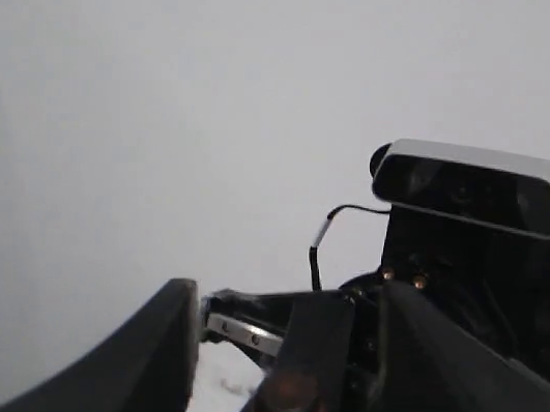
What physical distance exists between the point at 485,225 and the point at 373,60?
1.684ft

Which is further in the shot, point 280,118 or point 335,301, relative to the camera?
point 280,118

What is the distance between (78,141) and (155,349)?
0.80 meters

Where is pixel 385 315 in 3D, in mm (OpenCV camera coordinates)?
(24, 24, 113)

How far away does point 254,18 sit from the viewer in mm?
690

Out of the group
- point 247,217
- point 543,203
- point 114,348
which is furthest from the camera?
point 247,217

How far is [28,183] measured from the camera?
2.851 ft

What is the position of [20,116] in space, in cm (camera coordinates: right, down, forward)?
(-41.6, -14.7, 83.7)

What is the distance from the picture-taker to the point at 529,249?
20.2 cm

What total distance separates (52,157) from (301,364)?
790 millimetres

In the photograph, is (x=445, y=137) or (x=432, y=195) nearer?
(x=432, y=195)

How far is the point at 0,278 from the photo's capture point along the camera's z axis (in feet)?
3.06

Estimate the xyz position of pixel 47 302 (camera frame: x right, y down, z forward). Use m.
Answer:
(-0.399, 0.169, 0.920)

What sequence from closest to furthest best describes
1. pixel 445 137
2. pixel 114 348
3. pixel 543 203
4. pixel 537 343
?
pixel 114 348
pixel 543 203
pixel 537 343
pixel 445 137

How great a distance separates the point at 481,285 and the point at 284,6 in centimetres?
56.0

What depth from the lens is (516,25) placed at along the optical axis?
611mm

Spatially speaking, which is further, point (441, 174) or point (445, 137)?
point (445, 137)

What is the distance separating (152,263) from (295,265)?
241 mm

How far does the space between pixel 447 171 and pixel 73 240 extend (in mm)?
798

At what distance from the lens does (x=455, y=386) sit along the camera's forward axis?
0.08 m

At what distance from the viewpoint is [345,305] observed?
0.19m

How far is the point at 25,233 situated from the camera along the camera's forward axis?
897 mm

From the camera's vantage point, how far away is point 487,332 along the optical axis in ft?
0.65
